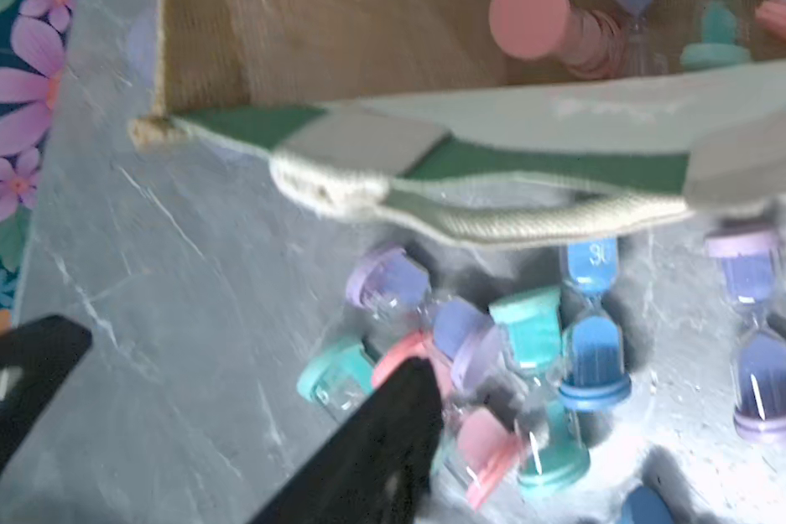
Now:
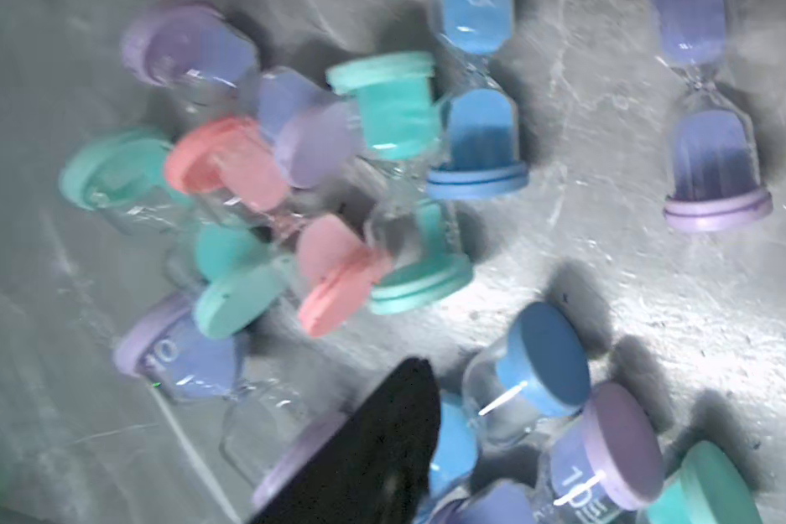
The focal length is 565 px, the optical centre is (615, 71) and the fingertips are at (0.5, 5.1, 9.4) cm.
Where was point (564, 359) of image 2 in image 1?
out of view
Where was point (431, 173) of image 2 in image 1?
[562, 386]
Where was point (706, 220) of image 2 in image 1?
[766, 435]
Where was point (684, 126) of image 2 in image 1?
[745, 352]
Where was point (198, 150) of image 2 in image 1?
[395, 362]
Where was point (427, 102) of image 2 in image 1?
[556, 327]
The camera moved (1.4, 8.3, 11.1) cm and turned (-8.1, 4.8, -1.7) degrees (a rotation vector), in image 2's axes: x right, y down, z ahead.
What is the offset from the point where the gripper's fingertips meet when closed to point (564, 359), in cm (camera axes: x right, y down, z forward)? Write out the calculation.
In image 1: out of view, so can't triangulate
Depth ~ 24.3 cm
Right of the camera ~ -2.2 cm
Down from the camera ~ 11.6 cm
From the fingertips = (right, down, depth) - fingertips = (-2.2, 11.6, 24.3) - (0.5, 5.1, 9.4) = (-2.7, 6.5, 14.9) cm
Would closing now pinch that exact spot? no
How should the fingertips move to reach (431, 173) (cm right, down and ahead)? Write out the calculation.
In image 1: (562, 386)
Lens distortion: small, but non-square pixels can throw off triangulation
Depth ~ 24.6 cm
Right of the camera ~ -8.1 cm
Down from the camera ~ 4.2 cm
From the fingertips = (right, down, depth) - fingertips = (-8.1, 4.2, 24.6) - (0.5, 5.1, 9.4) = (-8.6, -0.9, 15.2) cm
Would closing now pinch that exact spot? no
